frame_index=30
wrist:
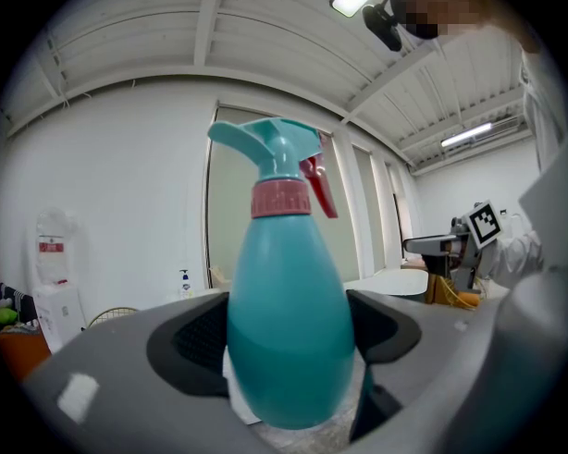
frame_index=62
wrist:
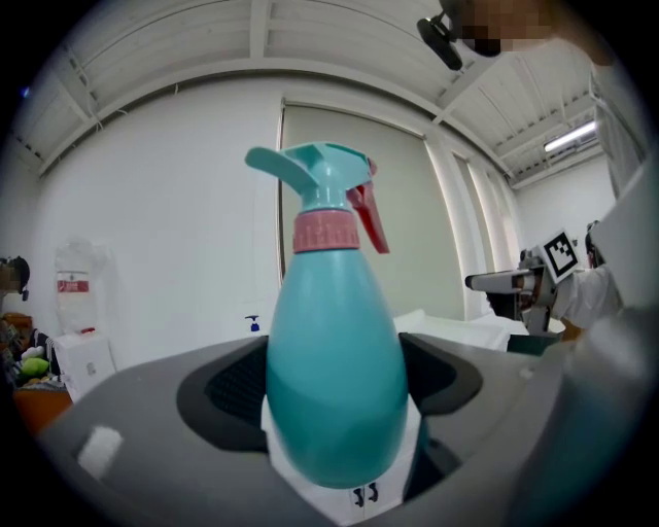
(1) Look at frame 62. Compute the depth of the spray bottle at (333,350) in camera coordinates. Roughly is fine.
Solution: Maybe 5 cm.
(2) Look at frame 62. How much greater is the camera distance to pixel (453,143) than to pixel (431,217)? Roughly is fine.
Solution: It's 19 cm farther away.
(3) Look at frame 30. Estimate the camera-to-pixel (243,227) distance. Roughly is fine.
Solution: Around 107 cm.
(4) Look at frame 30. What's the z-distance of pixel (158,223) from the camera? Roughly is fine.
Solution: Close to 69 cm.
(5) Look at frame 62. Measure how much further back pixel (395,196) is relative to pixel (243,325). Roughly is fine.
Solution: That's about 52 cm.
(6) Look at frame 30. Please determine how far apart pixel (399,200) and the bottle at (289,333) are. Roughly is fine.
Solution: 329 cm or so.
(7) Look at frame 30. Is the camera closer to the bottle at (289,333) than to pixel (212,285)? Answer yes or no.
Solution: yes
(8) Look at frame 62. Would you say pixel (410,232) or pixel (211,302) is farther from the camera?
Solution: Probably pixel (410,232).
